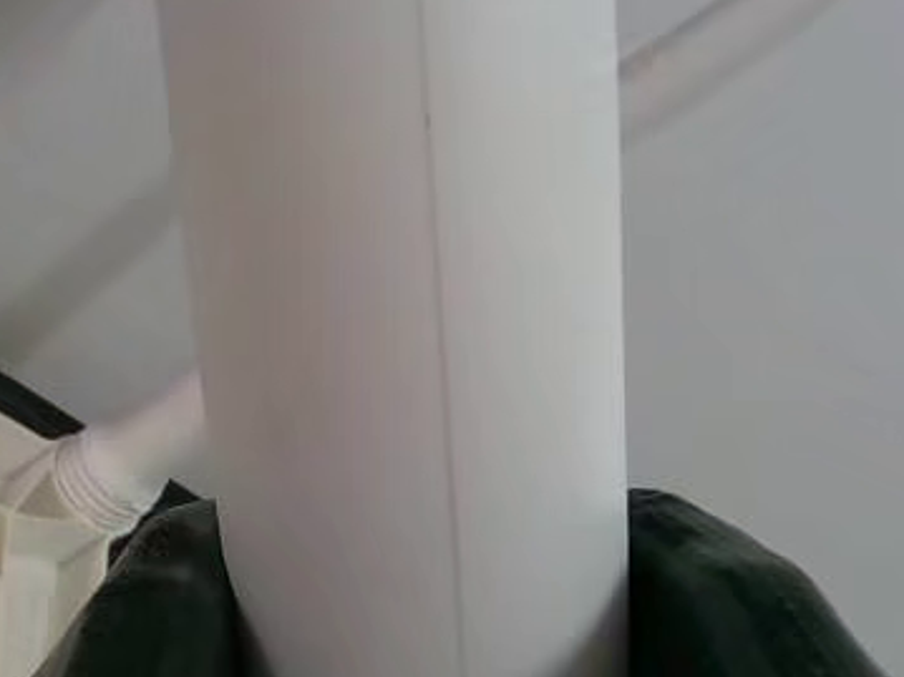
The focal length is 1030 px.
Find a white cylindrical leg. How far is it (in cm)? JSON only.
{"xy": [389, 41], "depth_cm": 6.5}
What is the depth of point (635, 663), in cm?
7.8
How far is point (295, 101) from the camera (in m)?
0.066
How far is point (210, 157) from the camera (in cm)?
7.1
